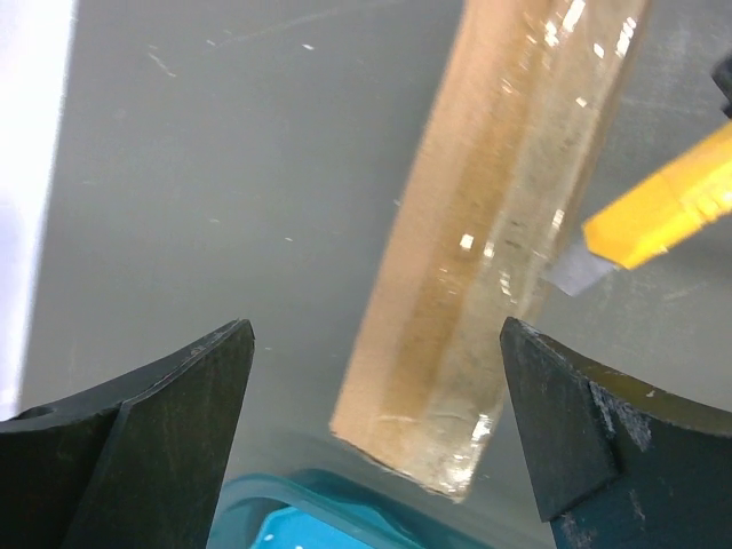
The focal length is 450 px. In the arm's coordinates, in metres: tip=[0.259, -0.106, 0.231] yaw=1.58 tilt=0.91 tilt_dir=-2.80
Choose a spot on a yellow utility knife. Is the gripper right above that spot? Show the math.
Yellow utility knife: at (684, 197)
Where the gripper would land: (406, 320)
Offset right in the image ≈ 0.089 m
Offset up in the image ≈ 0.041 m
Image right, in the arm's axes = (cos(yaw), sin(yaw)) = (cos(1.58), sin(1.58)) = (-0.009, 1.000)
Image up, in the arm's axes = (-sin(yaw), cos(yaw)) = (-1.000, -0.009)
Move = offset right × image right + offset up × image up = 0.089 × (-0.009, 1.000) + 0.041 × (-1.000, -0.009) = (-0.042, 0.089) m
Target = tip + move = (0.259, -0.106) + (-0.042, 0.089) = (0.217, -0.017) m
Length of the move = √((-0.042)² + 0.089²) = 0.098 m
Lined up (within 0.02 m)? 0.098 ≥ 0.02, so no
